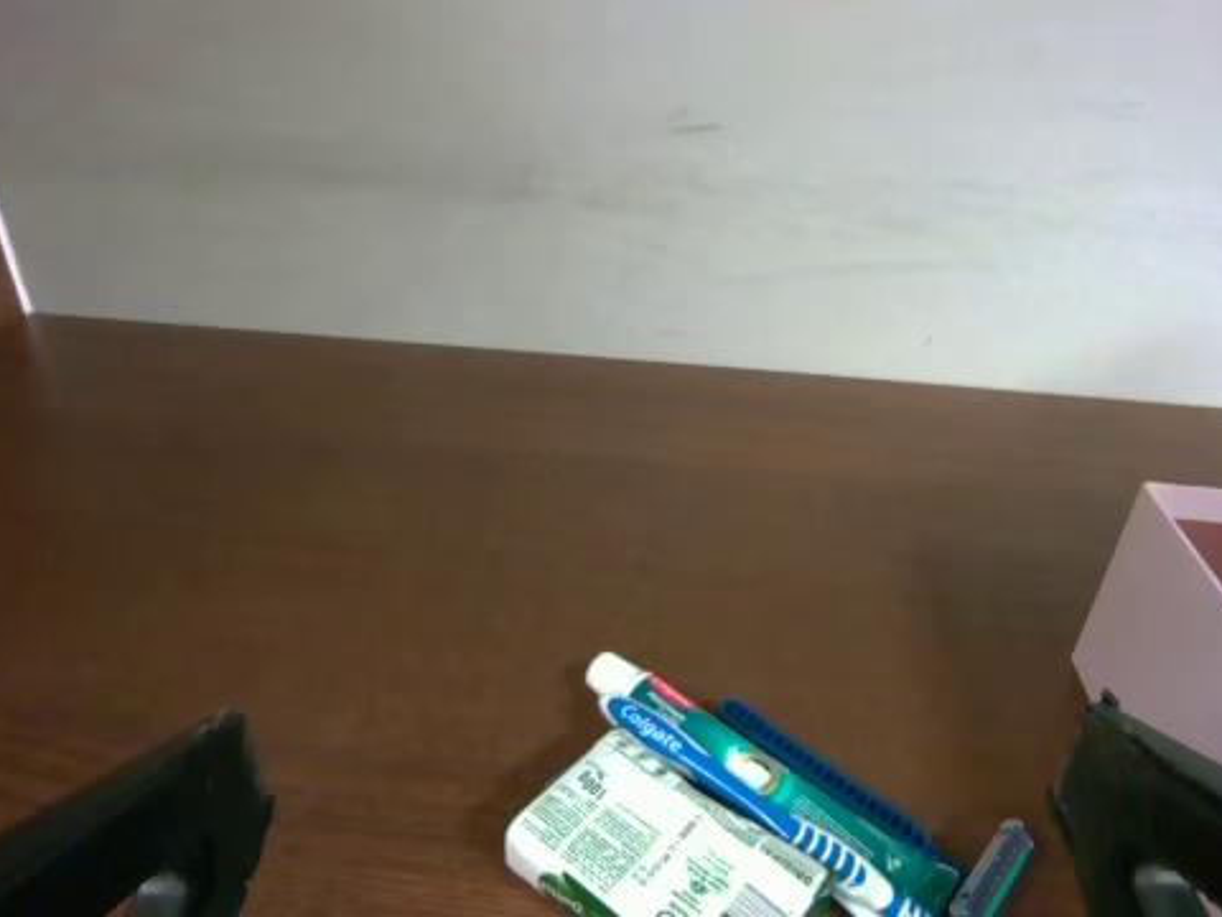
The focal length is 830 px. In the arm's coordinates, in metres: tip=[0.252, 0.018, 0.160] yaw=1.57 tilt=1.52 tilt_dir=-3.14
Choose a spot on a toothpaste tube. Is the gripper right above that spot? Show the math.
Toothpaste tube: at (772, 790)
Going straight down, the gripper lands: below the image
Gap right in the image ≈ 0.043 m
Gap up in the image ≈ 0.121 m
Image right, in the arm's axes = (cos(yaw), sin(yaw)) = (cos(1.57), sin(1.57)) = (0.001, 1.000)
Image up, in the arm's axes = (-sin(yaw), cos(yaw)) = (-1.000, 0.001)
Move = gap right * image right + gap up * image up = 0.043 * (0.001, 1.000) + 0.121 * (-1.000, 0.001) = (-0.121, 0.043) m
Goal = tip + move = (0.252, 0.018) + (-0.121, 0.043) = (0.131, 0.061) m
Length of the move = sqrt((-0.121)^2 + 0.043^2) = 0.128 m
Lined up (within 0.02 m)? 0.128 >= 0.02, so no
